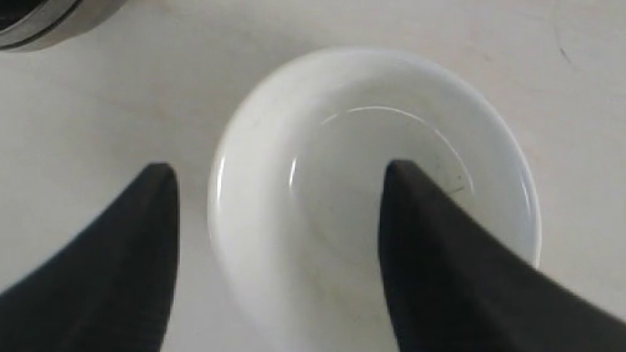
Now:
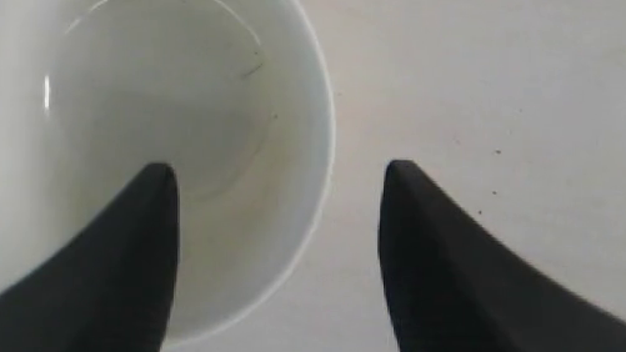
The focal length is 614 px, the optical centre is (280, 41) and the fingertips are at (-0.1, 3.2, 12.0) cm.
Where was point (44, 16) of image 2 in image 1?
[306, 116]
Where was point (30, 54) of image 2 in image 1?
[288, 141]
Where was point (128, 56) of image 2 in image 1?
[357, 157]
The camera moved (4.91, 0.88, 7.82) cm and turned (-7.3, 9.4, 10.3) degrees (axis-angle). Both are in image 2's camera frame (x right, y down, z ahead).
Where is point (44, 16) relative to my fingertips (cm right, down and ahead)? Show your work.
Same point in image 1: (306, 116)
Lens distortion: small
Corrected for the turn = (306, 116) rotated by (7.3, -9.4, -10.3) degrees = (211, 41)
Disparity in x = 211 - 44 = 167 px
Pixels from centre = 211 - 280 = -69 px
Depth = (focal length * move right - pixels from centre * move ahead) / disparity = (614 * 4.91 - (-69) * 7.82) / 167 = (3014.74 - (-539.58)) / 167 = 3554.32 / 167 = 21.3 cm
Right of the camera = (x - centre x) * depth / focal length = (44 - 280) * 21.3 / 614 = -8.2 cm
Down from the camera = (y - centre y) * depth / focal length = (16 - 41) * 21.3 / 614 = -0.9 cm
Offset = (right, down, depth) - fingertips = (-8.2, -0.9, 21.3) - (-0.1, 3.2, 12.0) = (-8.1, -4.1, 9.3) cm
Would closing now pinch that exact spot? no
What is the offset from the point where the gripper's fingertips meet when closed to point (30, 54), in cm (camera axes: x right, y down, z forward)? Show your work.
Same point in image 1: (288, 141)
Lens distortion: small
Corrected for the turn = (288, 141) rotated by (7.3, -9.4, -10.3) degrees = (198, 69)
Disparity in x = 198 - 30 = 168 px
Pixels from centre = 198 - 280 = -82 px
Depth = (focal length * move right - pixels from centre * move ahead) / disparity = (614 * 4.91 - (-82) * 7.82) / 168 = (3014.74 - (-641.24)) / 168 = 3655.98 / 168 = 21.8 cm
Right of the camera = (x - centre x) * depth / focal length = (30 - 280) * 21.8 / 614 = -8.9 cm
Down from the camera = (y - centre y) * depth / focal length = (54 - 41) * 21.8 / 614 = 0.5 cm
Offset = (right, down, depth) - fingertips = (-8.9, 0.5, 21.8) - (-0.1, 3.2, 12.0) = (-8.8, -2.7, 9.8) cm
Would closing now pinch that exact spot? no
